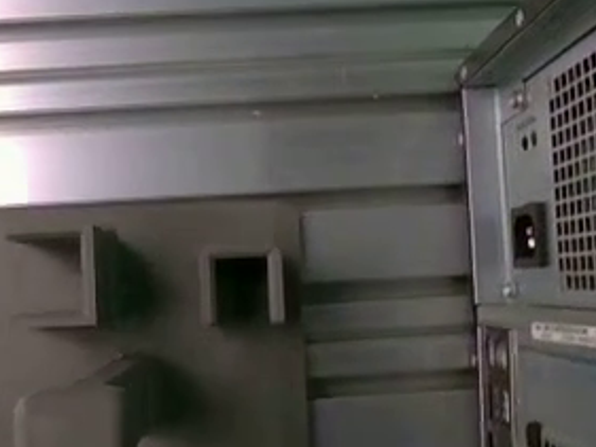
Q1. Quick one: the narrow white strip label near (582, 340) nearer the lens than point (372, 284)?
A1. Yes.

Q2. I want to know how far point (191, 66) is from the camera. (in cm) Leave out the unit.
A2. 36.1

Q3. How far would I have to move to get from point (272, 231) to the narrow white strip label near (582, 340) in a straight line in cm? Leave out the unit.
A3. 14.8

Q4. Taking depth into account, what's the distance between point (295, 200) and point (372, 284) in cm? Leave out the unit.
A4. 4.9

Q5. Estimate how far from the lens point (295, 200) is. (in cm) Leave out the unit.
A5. 36.1

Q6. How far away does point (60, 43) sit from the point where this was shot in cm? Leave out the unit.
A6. 35.8

